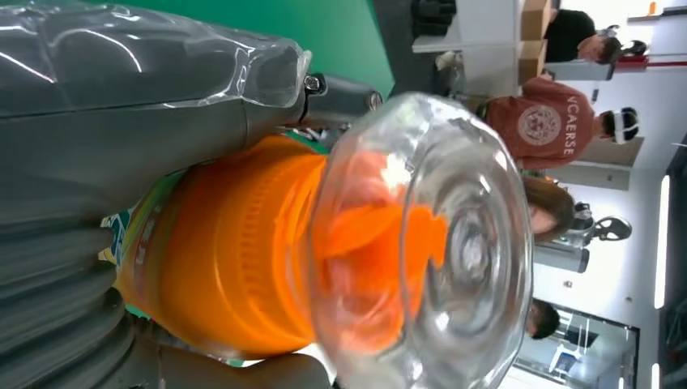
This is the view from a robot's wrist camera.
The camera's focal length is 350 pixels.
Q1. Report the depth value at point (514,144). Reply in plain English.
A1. Point (514,144) is at a depth of 230.7 cm.

